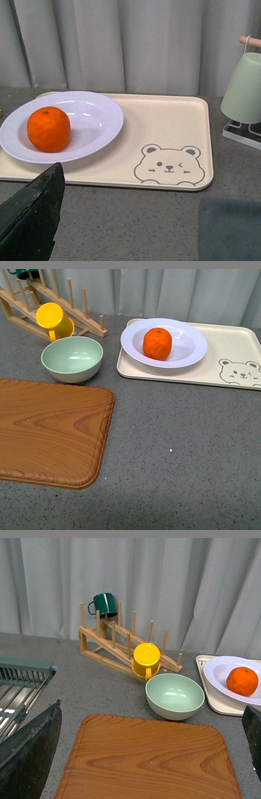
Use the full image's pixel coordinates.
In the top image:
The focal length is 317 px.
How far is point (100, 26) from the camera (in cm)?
66.0
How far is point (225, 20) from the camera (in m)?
0.672
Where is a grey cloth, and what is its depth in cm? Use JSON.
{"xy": [246, 243], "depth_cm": 39.7}
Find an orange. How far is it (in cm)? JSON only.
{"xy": [48, 128], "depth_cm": 52.3}
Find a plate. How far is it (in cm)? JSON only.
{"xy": [94, 121], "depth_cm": 64.8}
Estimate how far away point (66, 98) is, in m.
0.674
